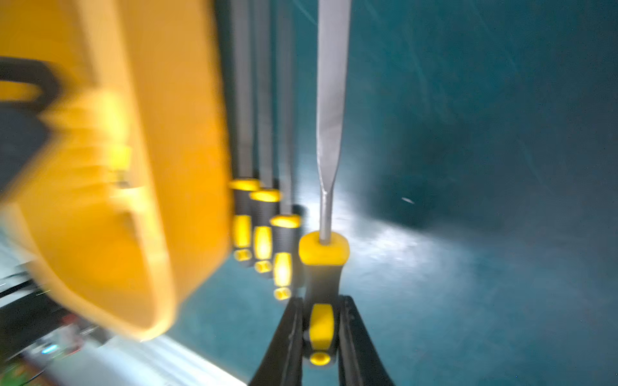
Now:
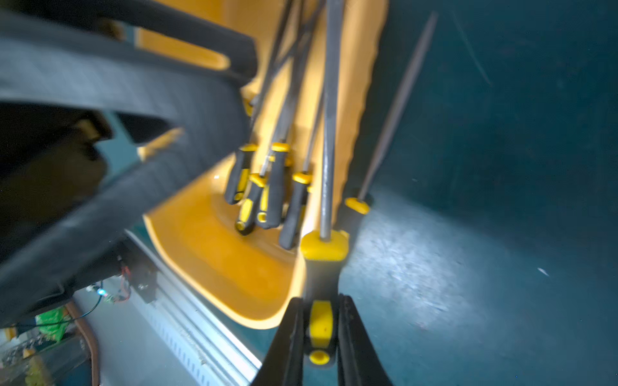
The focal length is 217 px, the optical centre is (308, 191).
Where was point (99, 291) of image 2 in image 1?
[50, 347]
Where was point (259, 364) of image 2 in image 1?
[217, 371]
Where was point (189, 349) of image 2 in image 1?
[153, 379]
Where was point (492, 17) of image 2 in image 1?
out of view
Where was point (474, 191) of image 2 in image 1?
hidden
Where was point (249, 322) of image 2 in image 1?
[148, 333]
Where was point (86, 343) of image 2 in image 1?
out of view
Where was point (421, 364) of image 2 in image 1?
hidden
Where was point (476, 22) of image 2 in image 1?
out of view
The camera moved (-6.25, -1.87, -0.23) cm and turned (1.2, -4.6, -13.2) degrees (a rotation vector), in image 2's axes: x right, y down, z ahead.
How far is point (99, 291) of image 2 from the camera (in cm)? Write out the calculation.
Match in image 1: (50, 347)
Lens distortion: small, but non-square pixels can throw off triangulation
Estimated depth ≈ 35.5 cm
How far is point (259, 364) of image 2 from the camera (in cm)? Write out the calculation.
Match in image 1: (217, 371)
Lens distortion: small, but non-square pixels can throw off triangulation
Estimated depth ≈ 23.5 cm
